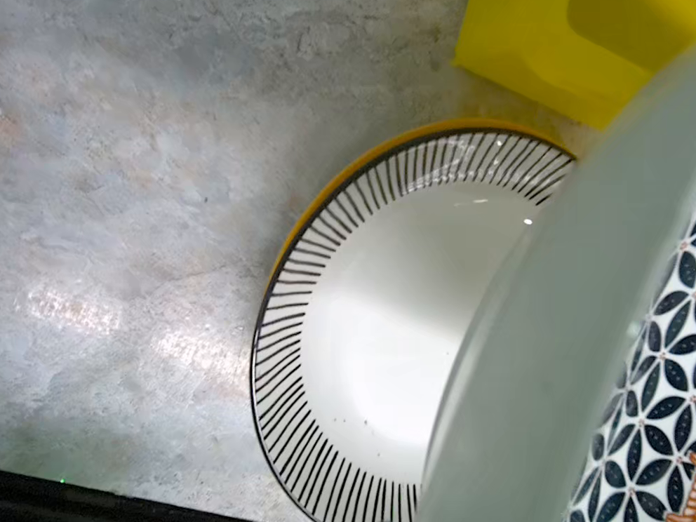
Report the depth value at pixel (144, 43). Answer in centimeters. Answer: Roughly 20.9 cm
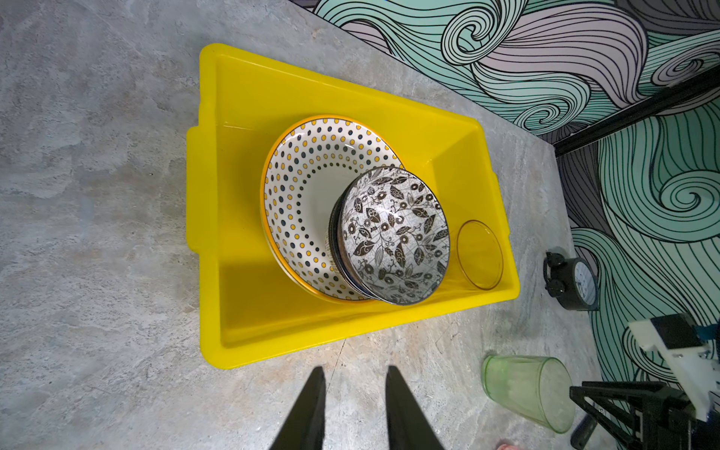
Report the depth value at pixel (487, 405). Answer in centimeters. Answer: Roughly 39.3 cm
